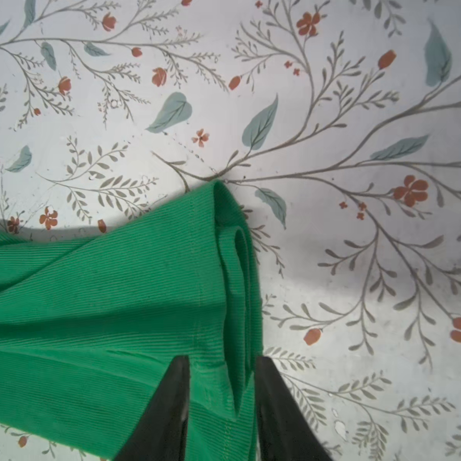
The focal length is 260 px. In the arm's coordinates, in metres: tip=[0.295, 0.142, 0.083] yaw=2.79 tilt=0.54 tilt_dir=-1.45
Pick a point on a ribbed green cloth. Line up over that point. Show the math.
Ribbed green cloth: pixel (37, 335)
Going straight down, the gripper lands at: (245, 320)
Error right in the picture ≈ -0.148 m
Error up in the picture ≈ -0.021 m
Picture right, in the arm's axes = (cos(yaw), sin(yaw)) = (cos(2.79), sin(2.79)) = (-0.939, 0.344)
Picture up, in the arm's axes = (-sin(yaw), cos(yaw)) = (-0.344, -0.939)
Move = error right × picture right + error up × picture up = -0.148 × (-0.939, 0.344) + (-0.021) × (-0.344, -0.939) = (0.146, -0.031) m
New position = tip + move = (0.295, 0.142) + (0.146, -0.031) = (0.441, 0.111) m
Distance to move = √(0.146² + (-0.031)²) = 0.149 m
Lined up before moving (within 0.02 m)? 0.149 ≥ 0.02, so no
